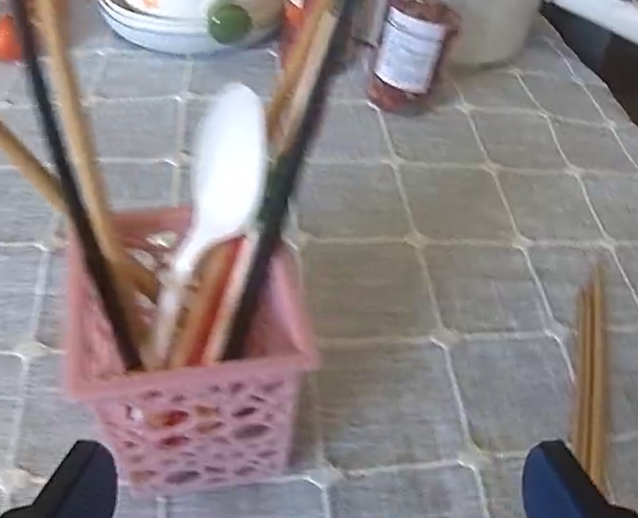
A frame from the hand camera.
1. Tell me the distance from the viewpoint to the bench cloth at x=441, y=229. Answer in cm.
35.9 cm
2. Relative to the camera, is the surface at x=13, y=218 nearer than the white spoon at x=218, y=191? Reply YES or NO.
NO
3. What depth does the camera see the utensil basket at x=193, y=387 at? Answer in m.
0.166 m
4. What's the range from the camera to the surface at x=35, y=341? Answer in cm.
27.1 cm
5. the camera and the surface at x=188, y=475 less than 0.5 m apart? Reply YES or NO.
YES
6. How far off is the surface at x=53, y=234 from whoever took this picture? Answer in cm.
31.5 cm
